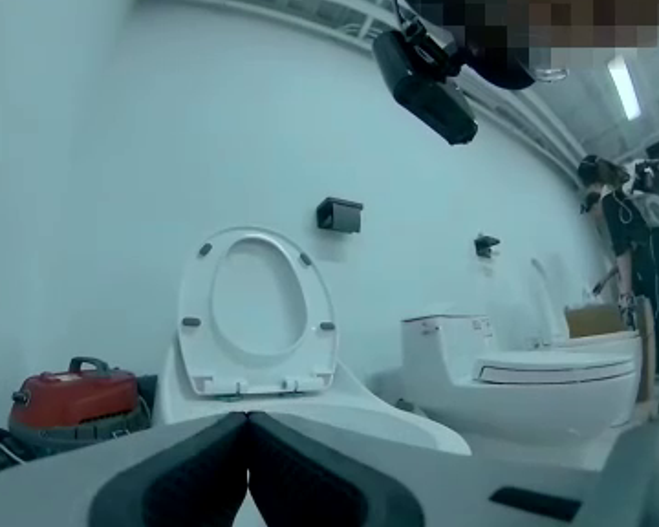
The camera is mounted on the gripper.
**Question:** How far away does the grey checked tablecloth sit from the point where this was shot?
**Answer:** No grey checked tablecloth in this image

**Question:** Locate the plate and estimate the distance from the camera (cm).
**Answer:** Not found

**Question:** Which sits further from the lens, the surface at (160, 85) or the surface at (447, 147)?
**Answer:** The surface at (447, 147)

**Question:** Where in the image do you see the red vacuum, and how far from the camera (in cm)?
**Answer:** (77, 403), 34 cm

